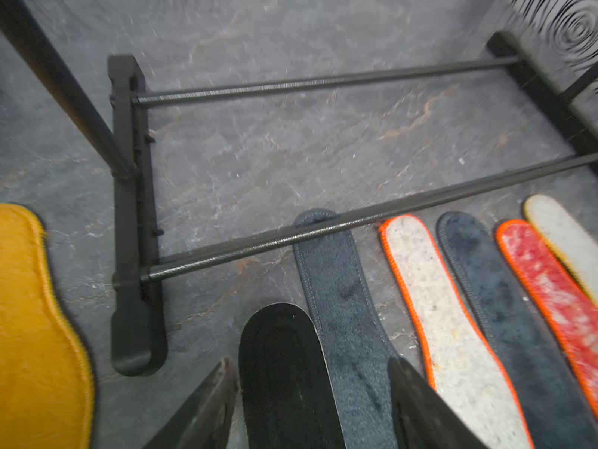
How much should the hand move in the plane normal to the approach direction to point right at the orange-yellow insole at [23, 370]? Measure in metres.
0.203 metres to the left, then 0.075 metres down.

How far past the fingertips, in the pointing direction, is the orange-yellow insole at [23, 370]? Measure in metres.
0.052 metres.

